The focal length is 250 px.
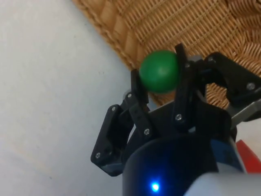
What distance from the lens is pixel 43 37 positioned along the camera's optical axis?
36.3 centimetres

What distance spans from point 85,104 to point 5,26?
0.161 m

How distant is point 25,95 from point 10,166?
0.498ft

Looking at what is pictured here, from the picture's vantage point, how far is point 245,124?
43.7 cm

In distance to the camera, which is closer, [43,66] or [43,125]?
[43,66]

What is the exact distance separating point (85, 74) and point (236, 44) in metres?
0.233

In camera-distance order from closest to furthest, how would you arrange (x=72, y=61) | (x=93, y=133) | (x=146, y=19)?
1. (x=146, y=19)
2. (x=72, y=61)
3. (x=93, y=133)

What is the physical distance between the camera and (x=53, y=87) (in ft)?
1.305

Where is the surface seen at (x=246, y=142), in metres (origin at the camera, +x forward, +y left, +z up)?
(0.454, -0.210, -0.072)

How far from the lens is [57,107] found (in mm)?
413

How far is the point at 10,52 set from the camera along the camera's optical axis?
1.213 feet

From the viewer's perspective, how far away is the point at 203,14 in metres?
0.349

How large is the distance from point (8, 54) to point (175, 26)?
248mm

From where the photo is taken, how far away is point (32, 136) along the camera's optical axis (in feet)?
1.427

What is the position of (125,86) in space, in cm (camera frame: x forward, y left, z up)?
(40.1, 1.0, 2.6)

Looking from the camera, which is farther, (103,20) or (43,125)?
(43,125)

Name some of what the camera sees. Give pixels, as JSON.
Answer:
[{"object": "green ball", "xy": [159, 71]}]

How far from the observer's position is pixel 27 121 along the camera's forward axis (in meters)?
0.421
